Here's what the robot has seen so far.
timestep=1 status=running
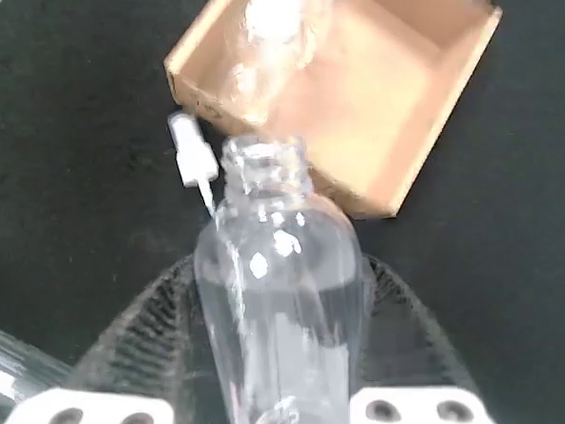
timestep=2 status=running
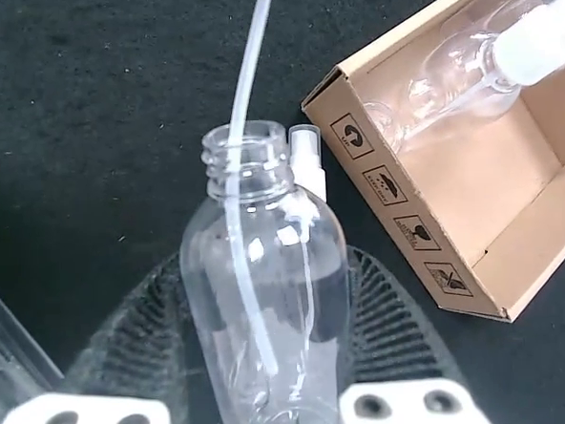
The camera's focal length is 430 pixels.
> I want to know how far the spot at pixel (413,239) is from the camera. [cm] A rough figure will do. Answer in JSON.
{"value_cm": 24}
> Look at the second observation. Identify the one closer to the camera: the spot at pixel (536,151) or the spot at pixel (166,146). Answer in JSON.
{"value": "spot at pixel (166,146)"}
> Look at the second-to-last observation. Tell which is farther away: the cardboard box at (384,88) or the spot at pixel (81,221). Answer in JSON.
{"value": "cardboard box at (384,88)"}
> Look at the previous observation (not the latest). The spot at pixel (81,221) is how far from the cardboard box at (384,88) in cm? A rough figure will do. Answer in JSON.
{"value_cm": 23}
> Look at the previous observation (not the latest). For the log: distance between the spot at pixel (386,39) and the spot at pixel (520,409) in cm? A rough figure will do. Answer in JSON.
{"value_cm": 28}
